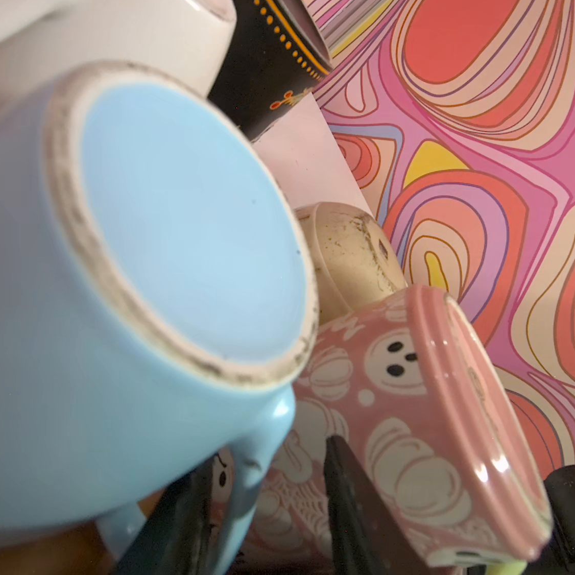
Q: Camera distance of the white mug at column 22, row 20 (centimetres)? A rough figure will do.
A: Roughly 8 cm.
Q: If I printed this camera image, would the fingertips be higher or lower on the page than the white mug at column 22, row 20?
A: Lower.
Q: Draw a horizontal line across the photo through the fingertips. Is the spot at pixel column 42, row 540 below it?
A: Yes.
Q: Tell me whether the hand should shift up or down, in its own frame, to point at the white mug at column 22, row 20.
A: Up.
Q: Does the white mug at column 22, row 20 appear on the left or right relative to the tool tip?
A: Left.
